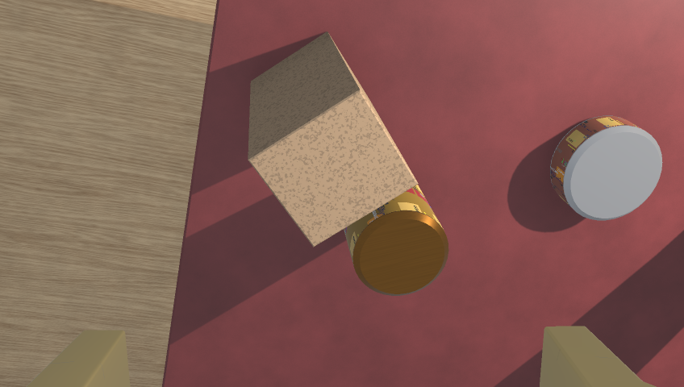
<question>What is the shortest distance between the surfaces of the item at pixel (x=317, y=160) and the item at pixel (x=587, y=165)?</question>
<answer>16.6 cm.</answer>
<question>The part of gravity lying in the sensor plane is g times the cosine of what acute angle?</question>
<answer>64 degrees.</answer>
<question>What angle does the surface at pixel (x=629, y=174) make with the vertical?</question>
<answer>90 degrees.</answer>
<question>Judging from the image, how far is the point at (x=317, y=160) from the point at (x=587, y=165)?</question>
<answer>27.3 cm.</answer>
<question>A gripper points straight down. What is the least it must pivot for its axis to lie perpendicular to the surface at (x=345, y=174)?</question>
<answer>0 degrees.</answer>
